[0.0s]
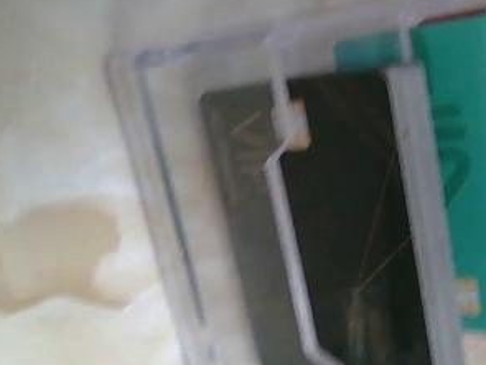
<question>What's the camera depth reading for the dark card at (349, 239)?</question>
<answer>Approximately 15.2 cm</answer>
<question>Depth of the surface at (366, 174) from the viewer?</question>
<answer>Approximately 14.5 cm</answer>
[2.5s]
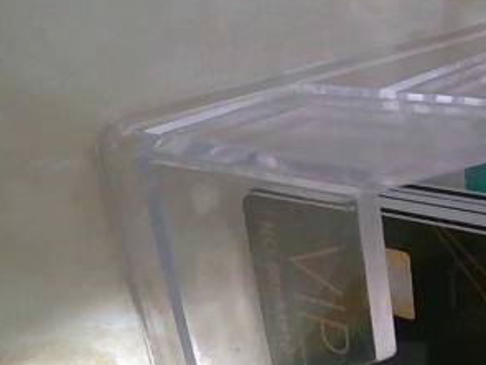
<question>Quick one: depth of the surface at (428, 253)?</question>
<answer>Approximately 8.4 cm</answer>
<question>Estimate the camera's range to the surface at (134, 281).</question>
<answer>Approximately 11.0 cm</answer>
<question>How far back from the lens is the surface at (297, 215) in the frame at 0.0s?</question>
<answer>Approximately 15.8 cm</answer>
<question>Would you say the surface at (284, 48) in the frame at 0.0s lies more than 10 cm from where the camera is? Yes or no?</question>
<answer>Yes</answer>
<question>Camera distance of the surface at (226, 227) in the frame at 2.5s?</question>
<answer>Approximately 11.4 cm</answer>
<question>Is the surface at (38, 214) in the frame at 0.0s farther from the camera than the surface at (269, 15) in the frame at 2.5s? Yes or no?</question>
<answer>Yes</answer>
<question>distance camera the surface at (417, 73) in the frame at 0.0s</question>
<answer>Approximately 14.3 cm</answer>
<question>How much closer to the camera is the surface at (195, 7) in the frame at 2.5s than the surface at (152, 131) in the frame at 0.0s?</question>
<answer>6.9 cm</answer>
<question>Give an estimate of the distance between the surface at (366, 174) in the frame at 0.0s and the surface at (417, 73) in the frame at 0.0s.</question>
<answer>Approximately 2.5 cm</answer>
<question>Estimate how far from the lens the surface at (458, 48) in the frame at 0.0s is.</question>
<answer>Approximately 15.5 cm</answer>
